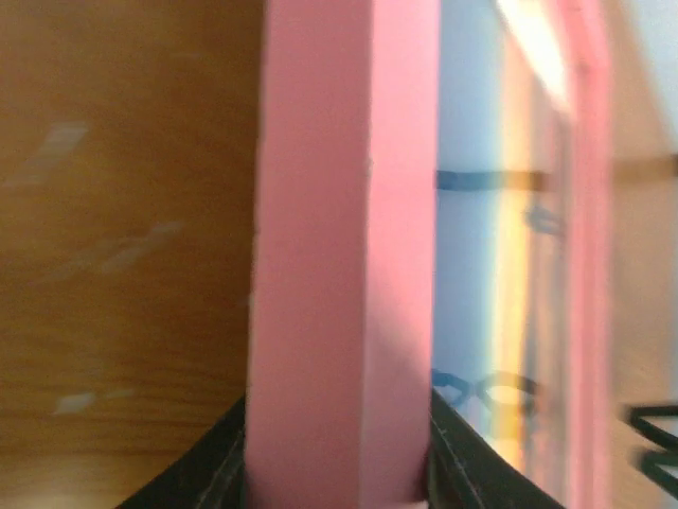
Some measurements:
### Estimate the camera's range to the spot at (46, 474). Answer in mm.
Maybe 94 millimeters.

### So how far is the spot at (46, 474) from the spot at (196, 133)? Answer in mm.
About 93 millimeters.

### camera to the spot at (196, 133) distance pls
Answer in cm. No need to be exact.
Maybe 12 centimeters.

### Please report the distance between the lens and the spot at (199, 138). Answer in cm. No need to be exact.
12 centimeters, roughly.

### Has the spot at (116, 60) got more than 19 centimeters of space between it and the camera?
No.

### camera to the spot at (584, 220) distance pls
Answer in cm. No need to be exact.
The depth is 29 centimeters.

